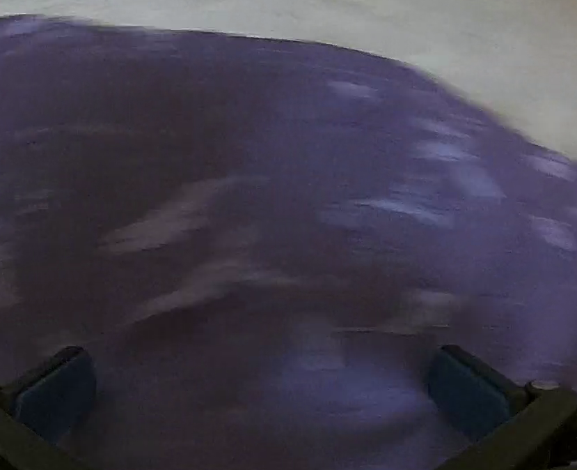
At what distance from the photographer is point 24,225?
17.9 centimetres

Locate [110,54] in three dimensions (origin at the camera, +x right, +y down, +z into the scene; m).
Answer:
(-0.094, -0.097, 0.254)

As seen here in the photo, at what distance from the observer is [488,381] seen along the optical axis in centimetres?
10.1

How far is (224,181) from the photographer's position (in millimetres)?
197

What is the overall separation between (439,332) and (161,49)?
200 mm

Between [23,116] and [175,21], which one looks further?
[175,21]

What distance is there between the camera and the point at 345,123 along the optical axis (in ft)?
0.73

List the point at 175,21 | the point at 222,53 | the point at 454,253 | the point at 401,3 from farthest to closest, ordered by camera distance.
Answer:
the point at 401,3 → the point at 175,21 → the point at 222,53 → the point at 454,253

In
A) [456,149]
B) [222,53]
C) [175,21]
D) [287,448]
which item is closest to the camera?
[287,448]

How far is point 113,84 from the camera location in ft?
0.78

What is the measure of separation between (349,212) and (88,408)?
0.11 meters

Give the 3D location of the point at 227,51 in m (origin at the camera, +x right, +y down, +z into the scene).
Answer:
(-0.031, -0.096, 0.260)

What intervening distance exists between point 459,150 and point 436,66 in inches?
5.70

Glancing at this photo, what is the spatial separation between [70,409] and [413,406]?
0.277 ft

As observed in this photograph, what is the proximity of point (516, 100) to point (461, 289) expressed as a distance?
0.19m

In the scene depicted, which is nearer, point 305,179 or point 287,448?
point 287,448

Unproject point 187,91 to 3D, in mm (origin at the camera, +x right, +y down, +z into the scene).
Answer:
(-47, -67, 234)

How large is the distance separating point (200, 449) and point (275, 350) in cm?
3.6

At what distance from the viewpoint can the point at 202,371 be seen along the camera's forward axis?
134 millimetres

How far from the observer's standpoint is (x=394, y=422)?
122 mm

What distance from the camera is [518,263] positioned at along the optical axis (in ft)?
0.56

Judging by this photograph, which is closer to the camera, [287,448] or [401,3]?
[287,448]

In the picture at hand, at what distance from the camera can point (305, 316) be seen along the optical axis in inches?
6.02
